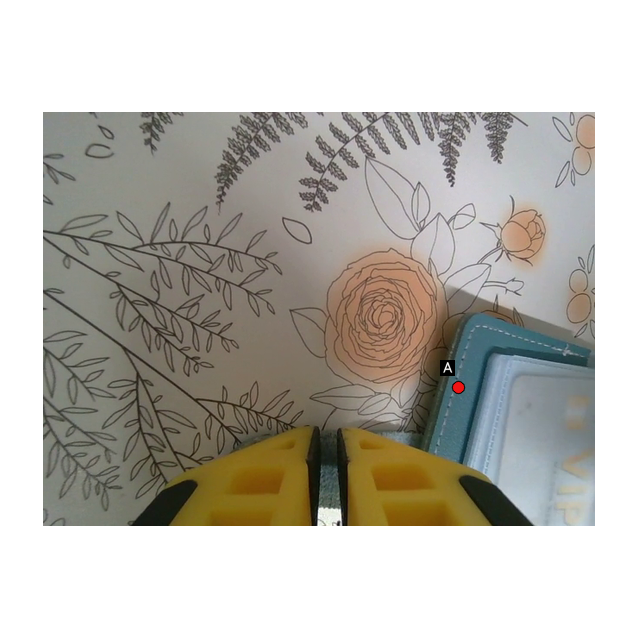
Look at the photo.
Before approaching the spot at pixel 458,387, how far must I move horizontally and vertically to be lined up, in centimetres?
Right 3.8 centimetres and up 1.1 centimetres
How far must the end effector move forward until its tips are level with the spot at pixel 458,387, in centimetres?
1.0 centimetres
